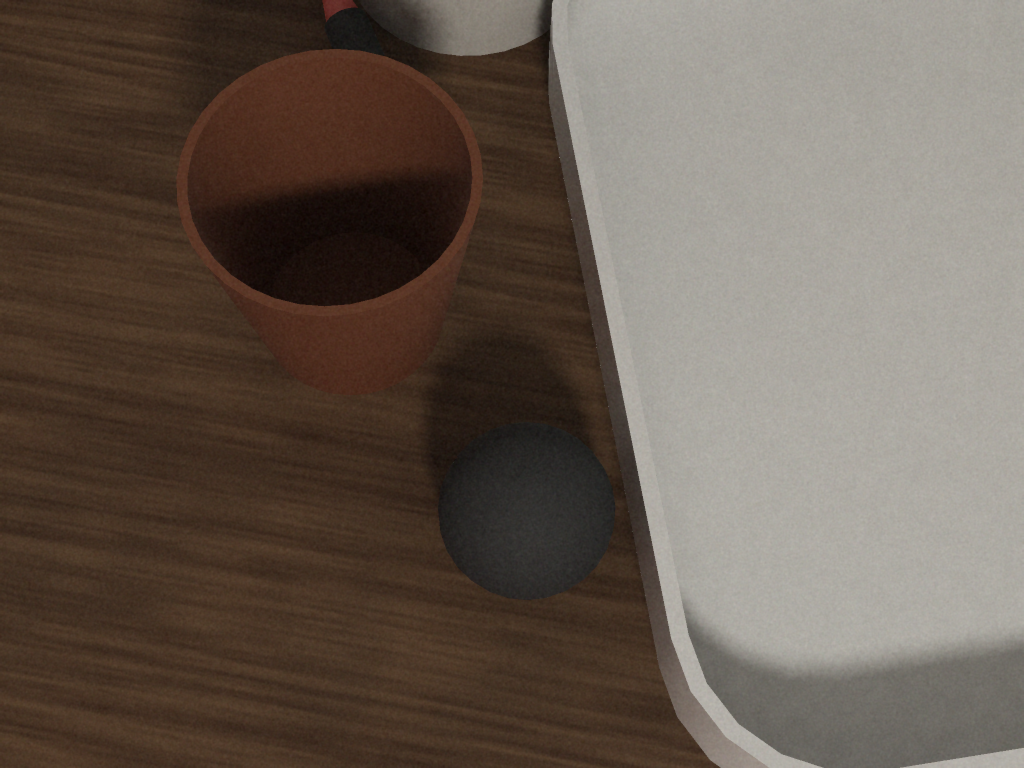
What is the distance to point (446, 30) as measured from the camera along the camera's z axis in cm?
56.7

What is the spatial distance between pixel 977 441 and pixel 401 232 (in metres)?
0.196

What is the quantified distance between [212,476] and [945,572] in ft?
0.750

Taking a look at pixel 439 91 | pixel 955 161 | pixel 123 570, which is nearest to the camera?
pixel 439 91

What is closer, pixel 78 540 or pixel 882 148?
pixel 78 540

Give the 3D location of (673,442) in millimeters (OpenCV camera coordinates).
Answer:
(51, 18, 522)

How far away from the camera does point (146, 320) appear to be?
0.539 meters

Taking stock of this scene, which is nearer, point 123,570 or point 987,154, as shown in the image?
point 123,570

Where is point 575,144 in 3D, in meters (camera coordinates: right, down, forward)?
(0.020, -0.076, 0.526)

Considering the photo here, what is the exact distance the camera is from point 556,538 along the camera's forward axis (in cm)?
46.4

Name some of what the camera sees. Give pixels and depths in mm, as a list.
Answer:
- cup (334, 211): 537 mm

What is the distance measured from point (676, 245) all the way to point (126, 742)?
0.769 ft

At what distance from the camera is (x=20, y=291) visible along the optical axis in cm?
54.2

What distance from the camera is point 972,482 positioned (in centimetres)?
51.8

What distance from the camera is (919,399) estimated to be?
528 millimetres

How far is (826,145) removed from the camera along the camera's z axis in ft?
1.852

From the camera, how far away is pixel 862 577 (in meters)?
0.505

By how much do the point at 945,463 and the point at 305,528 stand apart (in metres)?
0.201
